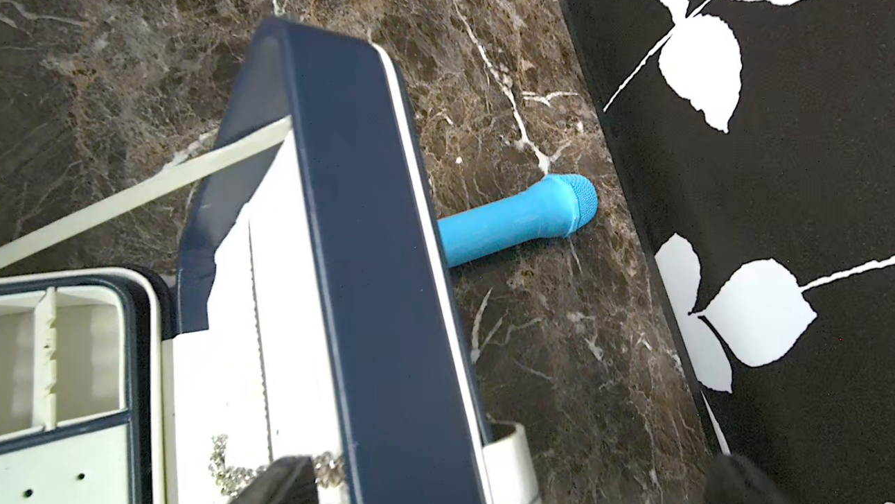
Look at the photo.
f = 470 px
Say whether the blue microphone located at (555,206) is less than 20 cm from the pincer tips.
Nope.
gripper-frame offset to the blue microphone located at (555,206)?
Right 3.6 cm, down 7.0 cm, forward 25.7 cm.
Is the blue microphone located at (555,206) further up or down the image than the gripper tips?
Up.
